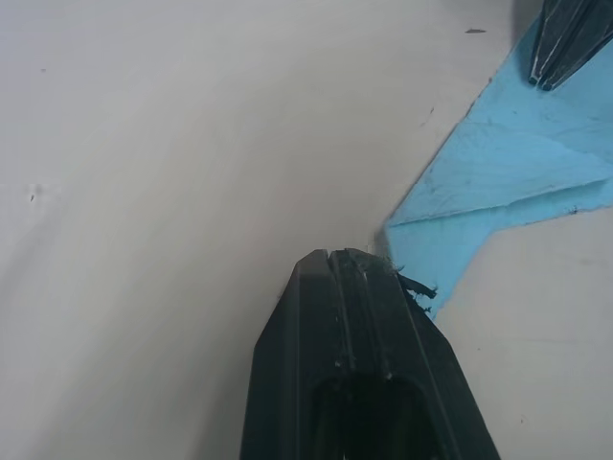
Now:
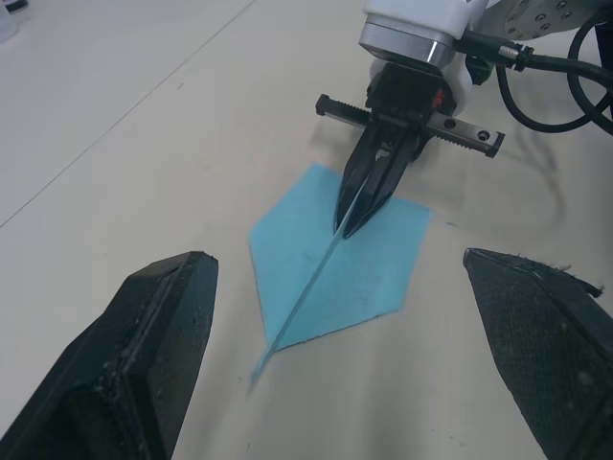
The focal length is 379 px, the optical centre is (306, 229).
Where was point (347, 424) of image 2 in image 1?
[499, 378]
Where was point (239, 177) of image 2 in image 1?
out of view
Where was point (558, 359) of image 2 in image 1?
on the gripper
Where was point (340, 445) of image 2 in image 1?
[487, 416]
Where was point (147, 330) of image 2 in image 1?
on the gripper
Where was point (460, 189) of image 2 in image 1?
out of view
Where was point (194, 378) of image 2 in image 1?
on the gripper
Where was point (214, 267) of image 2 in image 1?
on the gripper
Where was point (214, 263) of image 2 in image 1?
on the gripper
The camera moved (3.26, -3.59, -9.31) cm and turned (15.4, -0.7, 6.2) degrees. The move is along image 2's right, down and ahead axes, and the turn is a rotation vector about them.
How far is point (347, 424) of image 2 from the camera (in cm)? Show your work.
Match in image 1: (499, 378)
Lens distortion: small
With the camera's turn undone = (499, 378) rotated by (-15.4, 0.7, -6.2) degrees = (559, 487)
Disparity in x = 559 - 347 = 212 px
Pixels from centre = 559 - 306 = 253 px
Depth = (focal length * move right - pixels from centre * move ahead) / disparity = (379 * 3.26 - 253 * (-9.31)) / 212 = (1235.54 - (-2355.43)) / 212 = 3590.97 / 212 = 16.9 cm
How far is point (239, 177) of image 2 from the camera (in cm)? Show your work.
Match in image 1: out of view, so can't triangulate
Estimated depth: about 26.7 cm
